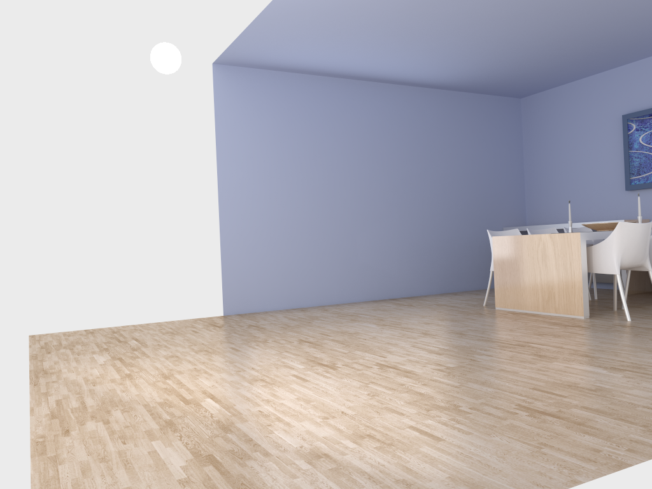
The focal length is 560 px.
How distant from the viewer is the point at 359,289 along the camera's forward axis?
22.4 feet

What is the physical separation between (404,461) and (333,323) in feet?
10.7

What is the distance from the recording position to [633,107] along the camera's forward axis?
6.68 meters

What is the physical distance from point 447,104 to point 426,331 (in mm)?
4112

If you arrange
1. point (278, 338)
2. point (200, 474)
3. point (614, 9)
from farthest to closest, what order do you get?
point (614, 9) → point (278, 338) → point (200, 474)

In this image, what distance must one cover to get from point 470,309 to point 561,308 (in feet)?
3.15

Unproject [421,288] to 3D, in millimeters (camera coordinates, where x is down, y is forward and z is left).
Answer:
(569, 7265, -1233)

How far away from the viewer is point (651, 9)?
5093 millimetres

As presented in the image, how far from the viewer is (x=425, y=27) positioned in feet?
17.3

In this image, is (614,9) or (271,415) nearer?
(271,415)

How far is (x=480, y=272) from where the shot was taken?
774cm

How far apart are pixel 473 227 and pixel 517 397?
213 inches

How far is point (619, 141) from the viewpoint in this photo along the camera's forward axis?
6847 millimetres

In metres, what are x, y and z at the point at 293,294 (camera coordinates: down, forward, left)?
(0.57, 6.42, 0.37)

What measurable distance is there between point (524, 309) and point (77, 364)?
380 cm

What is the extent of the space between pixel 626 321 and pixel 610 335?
713 millimetres

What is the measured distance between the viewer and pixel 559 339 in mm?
3806

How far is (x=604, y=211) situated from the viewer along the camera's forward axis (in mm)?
7060

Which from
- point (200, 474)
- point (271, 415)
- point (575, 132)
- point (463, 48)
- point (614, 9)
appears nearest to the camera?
point (200, 474)

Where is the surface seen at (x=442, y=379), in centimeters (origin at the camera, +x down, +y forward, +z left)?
(69, 287, -59)

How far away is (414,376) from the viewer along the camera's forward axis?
2.95 meters

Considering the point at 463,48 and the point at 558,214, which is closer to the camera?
the point at 463,48

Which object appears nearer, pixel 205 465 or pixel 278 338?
pixel 205 465
